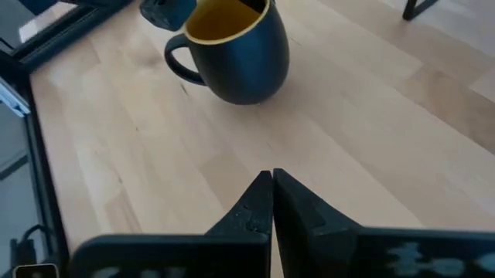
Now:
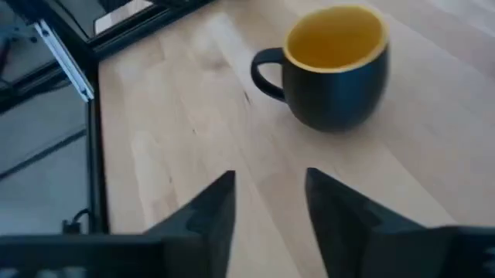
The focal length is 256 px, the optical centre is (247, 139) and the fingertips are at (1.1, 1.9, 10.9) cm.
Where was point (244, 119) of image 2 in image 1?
[183, 110]
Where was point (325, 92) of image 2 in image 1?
[230, 63]
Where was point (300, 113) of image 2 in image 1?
[220, 92]
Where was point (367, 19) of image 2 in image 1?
out of view
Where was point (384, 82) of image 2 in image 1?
[283, 44]
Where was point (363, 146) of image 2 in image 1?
[284, 114]
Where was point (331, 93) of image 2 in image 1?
[235, 63]
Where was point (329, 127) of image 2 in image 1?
[248, 99]
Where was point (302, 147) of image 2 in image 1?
[235, 125]
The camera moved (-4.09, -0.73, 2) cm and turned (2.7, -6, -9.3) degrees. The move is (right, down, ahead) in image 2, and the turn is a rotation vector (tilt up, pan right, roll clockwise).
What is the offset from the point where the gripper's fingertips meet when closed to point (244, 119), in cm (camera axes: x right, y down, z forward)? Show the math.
In image 1: (183, 110)
Lens distortion: small
With the camera's turn undone = (183, 110) rotated by (-2.7, 6, 9.3) degrees = (215, 115)
Parallax in x = 215 - 244 = -29 px
Pixels from centre = 215 - 247 = -32 px
Depth = (focal length * move right - pixels from centre * move ahead) / parallax = (256 * (-4.09) - (-32) * 2) / (-29) = (-1047.04 - (-64)) / (-29) = -983.04 / (-29) = 33.9 cm
Right of the camera = (x - centre x) * depth / focal length = (244 - 247) * 33.9 / 256 = -0.4 cm
Down from the camera = (y - centre y) * depth / focal length = (119 - 139) * 33.9 / 256 = -2.6 cm
From the fingertips = (right, down, depth) - fingertips = (-0.4, -2.6, 33.9) - (1.1, 1.9, 10.9) = (-1.5, -4.5, 23.0) cm
Between the fingers? no
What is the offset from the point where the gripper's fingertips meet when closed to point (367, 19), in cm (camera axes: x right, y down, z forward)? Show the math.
In image 1: out of view, so can't triangulate
Depth by eye ≈ 22.7 cm
Right of the camera ≈ 10.8 cm
Down from the camera ≈ -10.7 cm
From the fingertips = (right, down, depth) - fingertips = (10.8, -10.7, 22.7) - (1.1, 1.9, 10.9) = (9.7, -12.6, 11.8) cm
Between the fingers? no
